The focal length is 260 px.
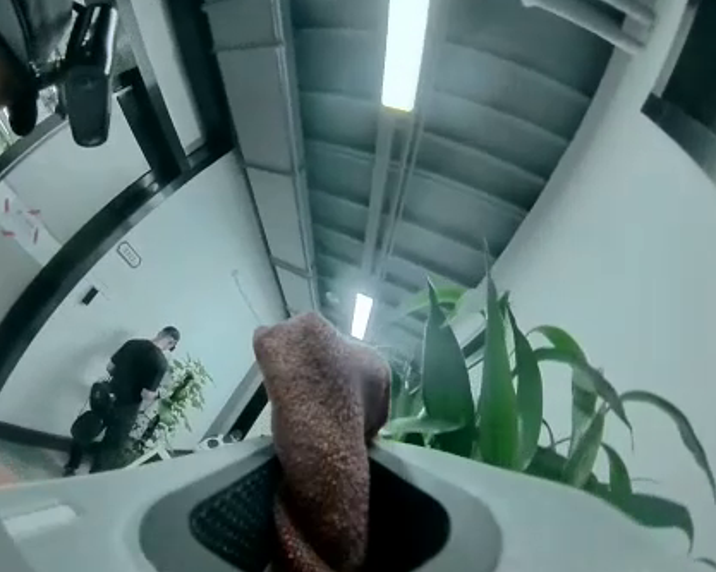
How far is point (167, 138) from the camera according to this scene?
1.550 m

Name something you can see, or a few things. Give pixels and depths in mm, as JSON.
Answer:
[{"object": "cloth", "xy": [321, 432], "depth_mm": 74}]

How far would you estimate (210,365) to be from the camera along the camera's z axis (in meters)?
3.117

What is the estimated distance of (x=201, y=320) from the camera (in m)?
2.701

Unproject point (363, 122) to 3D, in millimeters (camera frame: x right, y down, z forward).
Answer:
(61, -1205, 1759)

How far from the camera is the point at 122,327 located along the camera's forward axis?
5.582 ft

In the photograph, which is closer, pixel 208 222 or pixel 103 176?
pixel 103 176

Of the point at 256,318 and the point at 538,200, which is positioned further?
the point at 256,318

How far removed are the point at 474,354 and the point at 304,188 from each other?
1919mm

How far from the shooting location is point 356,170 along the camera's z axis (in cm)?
211.0

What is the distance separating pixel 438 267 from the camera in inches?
98.76

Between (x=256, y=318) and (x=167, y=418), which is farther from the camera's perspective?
(x=256, y=318)

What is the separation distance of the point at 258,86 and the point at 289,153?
525mm

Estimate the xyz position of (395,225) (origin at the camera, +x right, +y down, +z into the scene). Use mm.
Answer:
(345, -545, 2327)

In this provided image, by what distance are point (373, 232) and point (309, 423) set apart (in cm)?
245.1

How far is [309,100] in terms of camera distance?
1.755 m

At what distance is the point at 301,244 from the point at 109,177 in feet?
6.015

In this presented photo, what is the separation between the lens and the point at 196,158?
1.971m
